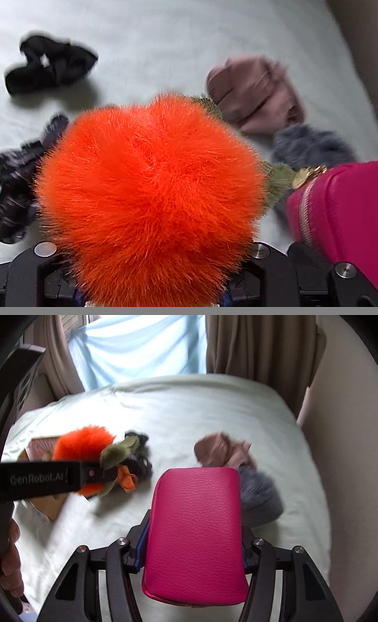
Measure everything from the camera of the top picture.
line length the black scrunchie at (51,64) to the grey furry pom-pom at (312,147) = 23.9cm
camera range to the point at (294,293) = 6.8cm
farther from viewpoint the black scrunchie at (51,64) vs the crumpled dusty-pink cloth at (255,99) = The crumpled dusty-pink cloth
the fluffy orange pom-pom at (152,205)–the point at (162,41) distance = 26.9cm
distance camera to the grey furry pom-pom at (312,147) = 24.9cm
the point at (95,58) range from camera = 23.9cm
